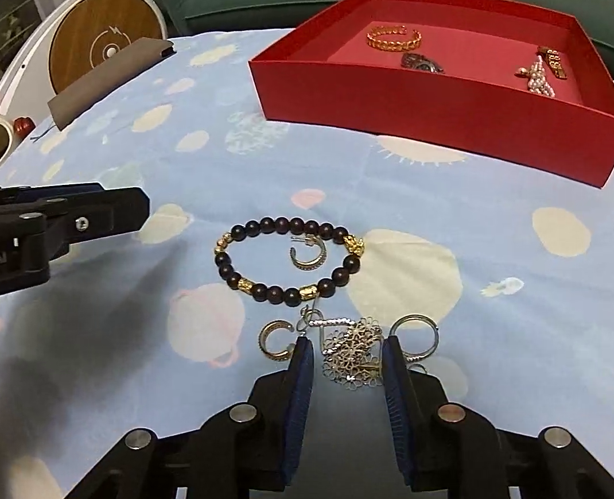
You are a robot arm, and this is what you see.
<question>Which one is less deep in the scene, the spot at pixel x=436, y=493 or the spot at pixel x=335, y=316?
A) the spot at pixel x=335, y=316 B) the spot at pixel x=436, y=493</question>
<answer>B</answer>
<question>Taking 2 m as the threshold, is the spot at pixel x=88, y=53 beyond it from the camera?
A) No B) Yes</question>
<answer>A</answer>
<question>The spot at pixel x=582, y=109 and the spot at pixel x=98, y=313: how much farther off is the second one?
A) 0.048 m B) 0.090 m C) 0.169 m D) 0.026 m</question>
<answer>A</answer>
<question>Estimate the camera's range to the spot at pixel x=369, y=131.
A) 0.218 m B) 0.137 m</question>
<answer>A</answer>
<question>What distance is the spot at pixel x=369, y=115 from the camera at?
A) 0.104 m B) 0.412 m C) 0.207 m</question>
<answer>C</answer>
<question>Let me check the distance from the spot at pixel x=88, y=53 to the spot at pixel x=582, y=109.
A) 0.604 m B) 1.719 m C) 1.213 m D) 0.856 m</question>
<answer>C</answer>
